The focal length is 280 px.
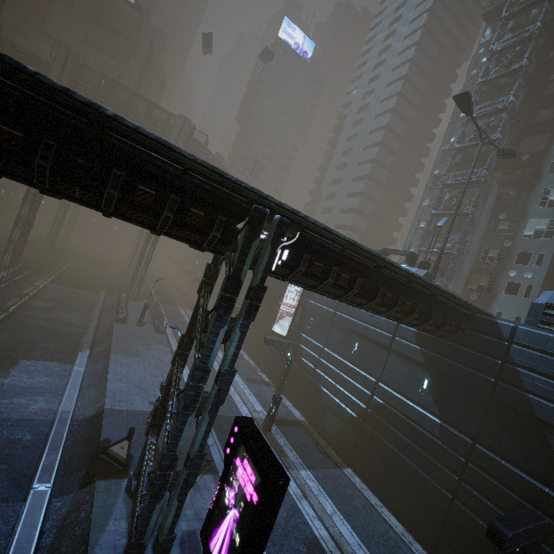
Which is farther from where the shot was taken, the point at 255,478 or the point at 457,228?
the point at 457,228

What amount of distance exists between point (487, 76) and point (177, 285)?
65.4 meters

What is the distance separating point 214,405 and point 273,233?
6041 millimetres

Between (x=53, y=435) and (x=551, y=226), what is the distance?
38.8 metres

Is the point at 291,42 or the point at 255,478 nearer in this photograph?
the point at 255,478

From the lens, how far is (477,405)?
45.9 feet

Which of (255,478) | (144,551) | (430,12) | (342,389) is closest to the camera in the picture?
(255,478)

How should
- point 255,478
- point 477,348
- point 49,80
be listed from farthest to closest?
1. point 477,348
2. point 255,478
3. point 49,80

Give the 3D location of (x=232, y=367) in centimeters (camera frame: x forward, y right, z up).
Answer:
(958, -149, -306)

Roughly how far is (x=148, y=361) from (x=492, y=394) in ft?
76.0

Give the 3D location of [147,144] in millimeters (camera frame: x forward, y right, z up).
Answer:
(7124, -3230, 3296)

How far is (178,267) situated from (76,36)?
49.1 meters

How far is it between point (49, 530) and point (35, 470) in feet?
10.2

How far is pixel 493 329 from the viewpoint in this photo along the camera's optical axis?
14228 mm

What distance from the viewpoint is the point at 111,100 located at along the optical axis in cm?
4497

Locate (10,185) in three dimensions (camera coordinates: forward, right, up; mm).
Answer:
(61714, -57321, 19669)

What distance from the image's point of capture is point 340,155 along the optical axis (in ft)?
186

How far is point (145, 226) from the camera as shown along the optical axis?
7.95 metres

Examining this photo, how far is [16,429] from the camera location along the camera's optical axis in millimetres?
13752

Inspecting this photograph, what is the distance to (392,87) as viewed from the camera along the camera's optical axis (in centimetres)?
4957

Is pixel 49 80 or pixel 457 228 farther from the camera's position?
pixel 457 228

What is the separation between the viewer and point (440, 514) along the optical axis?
1389 cm

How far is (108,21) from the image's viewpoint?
52.1m
